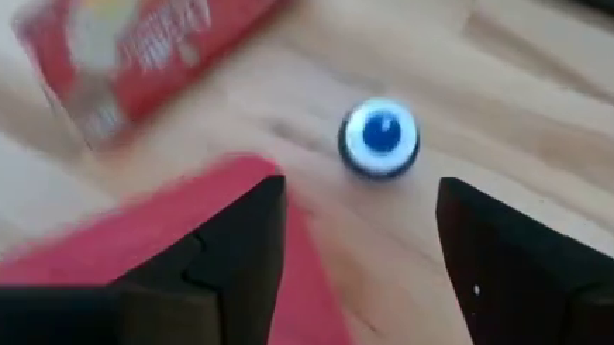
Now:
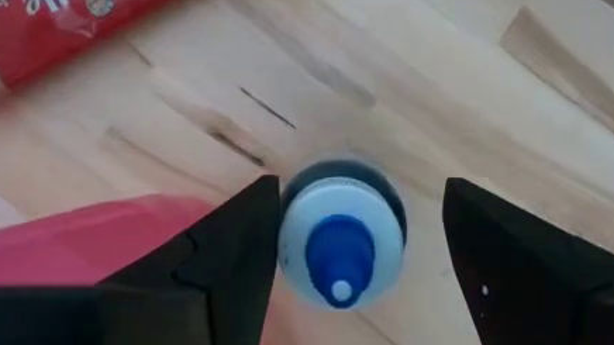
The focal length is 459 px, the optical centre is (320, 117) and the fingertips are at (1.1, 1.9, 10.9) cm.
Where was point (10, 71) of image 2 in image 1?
[133, 110]
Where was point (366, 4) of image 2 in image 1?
[367, 28]
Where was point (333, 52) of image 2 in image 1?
[351, 63]
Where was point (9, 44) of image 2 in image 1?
[131, 93]
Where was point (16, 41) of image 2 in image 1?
[135, 91]
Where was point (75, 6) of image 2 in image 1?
[173, 62]
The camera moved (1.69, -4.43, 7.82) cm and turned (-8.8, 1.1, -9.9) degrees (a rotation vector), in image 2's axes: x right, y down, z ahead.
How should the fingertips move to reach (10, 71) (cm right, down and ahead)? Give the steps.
In image 1: (133, 110)
Lens distortion: small
Without the rotation = (133, 110) rotated by (8.8, -1.1, 9.9) degrees = (129, 5)
Shift in x = 129 - 10 = 119 px
Pixels from centre = 129 - 320 = -191 px
Depth = (focal length × move right - pixels from centre × move ahead) / shift = (459 × 1.69 - (-191) × 7.82) / 119 = (775.71 - (-1493.62)) / 119 = 2269.33 / 119 = 19.1 cm
Right of the camera = (x - centre x) × depth / focal length = (10 - 320) × 19.1 / 459 = -12.9 cm
Down from the camera = (y - centre y) × depth / focal length = (71 - 117) × 19.1 / 459 = -1.9 cm
Offset = (right, down, depth) - fingertips = (-12.9, -1.9, 19.1) - (1.1, 1.9, 10.9) = (-14.0, -3.8, 8.2) cm
Between the fingers? no
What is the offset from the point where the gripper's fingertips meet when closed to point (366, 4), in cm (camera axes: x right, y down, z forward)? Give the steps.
In image 1: (367, 28)
Lens distortion: small
Without the rotation = (367, 28) rotated by (8.8, -1.1, 9.9) degrees = (381, -38)
Shift in y = -38 - 4 = -42 px
Pixels from centre = -38 - 117 = -155 px
Depth = (focal length × move down - pixels from centre × move ahead) / shift = (459 × (-4.43) - (-155) × 7.82) / (-42) = (-2033.37 - (-1212.1)) / (-42) = -821.27 / (-42) = 19.6 cm
Right of the camera = (x - centre x) × depth / focal length = (366 - 320) × 19.6 / 459 = 2.0 cm
Down from the camera = (y - centre y) × depth / focal length = (4 - 117) × 19.6 / 459 = -4.8 cm
Offset = (right, down, depth) - fingertips = (2.0, -4.8, 19.6) - (1.1, 1.9, 10.9) = (0.9, -6.7, 8.7) cm
Between the fingers? no
